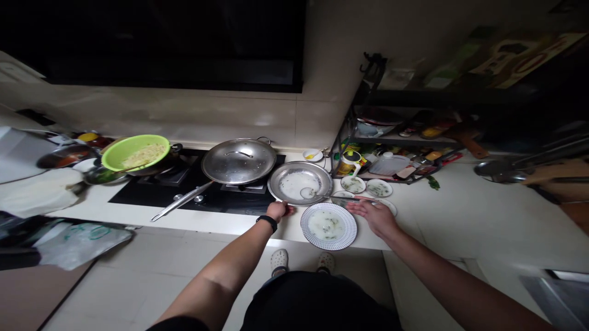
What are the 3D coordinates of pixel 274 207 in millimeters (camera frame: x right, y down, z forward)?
(-67, 195, 504)

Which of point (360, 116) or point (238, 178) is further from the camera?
point (238, 178)

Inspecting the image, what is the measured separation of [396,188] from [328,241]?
49.8cm

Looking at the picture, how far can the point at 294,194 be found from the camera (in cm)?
67.9

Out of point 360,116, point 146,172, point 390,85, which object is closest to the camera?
point 390,85

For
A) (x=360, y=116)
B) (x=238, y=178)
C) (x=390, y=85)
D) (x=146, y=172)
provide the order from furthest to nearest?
(x=146, y=172)
(x=238, y=178)
(x=360, y=116)
(x=390, y=85)

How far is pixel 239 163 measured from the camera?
1.984 ft

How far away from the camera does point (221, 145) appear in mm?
661

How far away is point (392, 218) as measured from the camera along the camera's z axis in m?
0.35

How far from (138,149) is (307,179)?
86.2cm

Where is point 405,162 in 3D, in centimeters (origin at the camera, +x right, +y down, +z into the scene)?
(50.6, -1.9, 63.7)

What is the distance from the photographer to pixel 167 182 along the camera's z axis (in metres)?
0.73

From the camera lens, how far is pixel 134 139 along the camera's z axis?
2.072 ft

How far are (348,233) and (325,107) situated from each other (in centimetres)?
94.2

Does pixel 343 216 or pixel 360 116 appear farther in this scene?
pixel 343 216

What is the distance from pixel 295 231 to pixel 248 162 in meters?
0.43

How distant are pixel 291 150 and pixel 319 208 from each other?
0.46 metres

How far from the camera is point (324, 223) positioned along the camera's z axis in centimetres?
55.7

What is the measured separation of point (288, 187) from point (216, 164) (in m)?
0.36

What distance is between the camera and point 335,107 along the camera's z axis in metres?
0.91

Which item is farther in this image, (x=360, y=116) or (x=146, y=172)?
(x=146, y=172)

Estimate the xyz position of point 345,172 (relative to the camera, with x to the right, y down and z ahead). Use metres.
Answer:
(0.272, 0.043, 0.730)

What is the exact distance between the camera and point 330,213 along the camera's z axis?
1.934 ft
